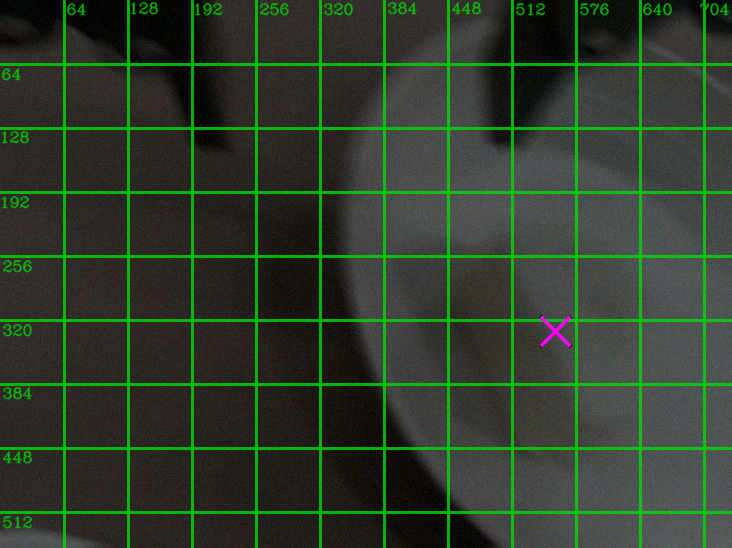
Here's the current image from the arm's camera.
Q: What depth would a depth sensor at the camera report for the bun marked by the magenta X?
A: 182 mm.
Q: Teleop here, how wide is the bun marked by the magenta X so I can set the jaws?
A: 48 mm.
